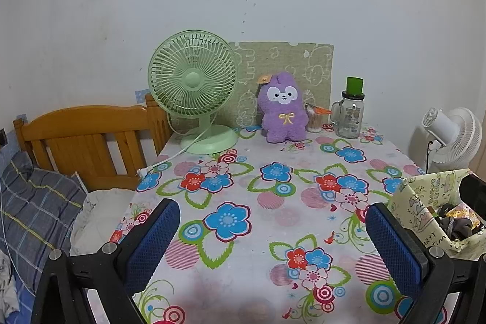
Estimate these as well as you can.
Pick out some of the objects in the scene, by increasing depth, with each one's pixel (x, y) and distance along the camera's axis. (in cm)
white pillow: [102, 210], 45.1 cm
green desk fan: [192, 74], 45.5 cm
purple plush toy: [285, 117], 63.4 cm
white electric fan: [458, 132], 66.7 cm
green patterned board: [310, 64], 71.4 cm

